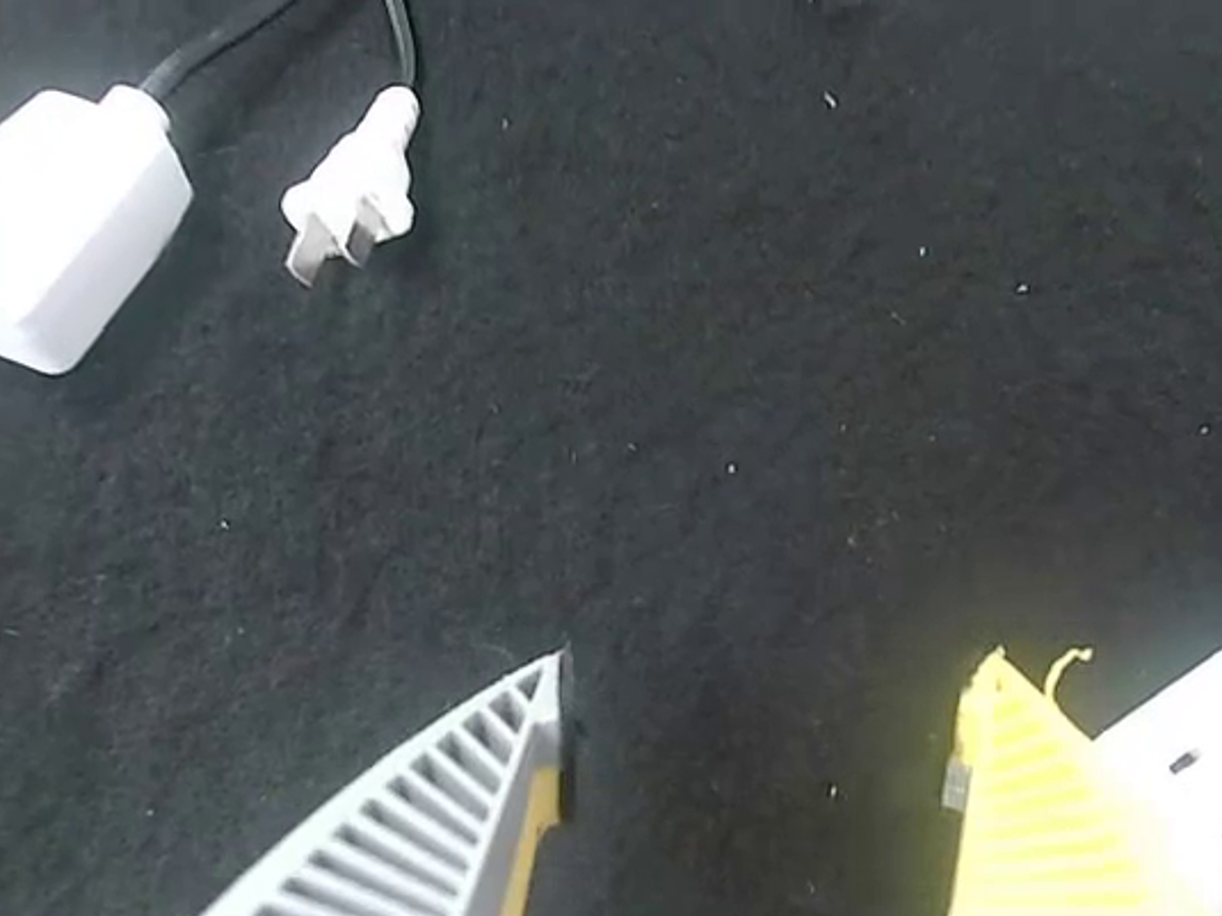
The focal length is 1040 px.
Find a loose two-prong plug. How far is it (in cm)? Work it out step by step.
Location: (341, 211)
Edges: (325, 156), (404, 232)
Span in pixels = √((404 − 325)² + (232 − 156)²) = 110 px
Physical span ≈ 2.2 cm
Distance = focal length × physical span ÷ span in pixels = 1040 × 2.2 ÷ 110 = 20.8 cm
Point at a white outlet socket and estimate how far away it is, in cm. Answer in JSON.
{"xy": [62, 220], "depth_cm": 18.5}
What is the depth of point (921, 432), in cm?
20.6
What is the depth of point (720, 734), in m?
0.177
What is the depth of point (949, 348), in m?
0.215
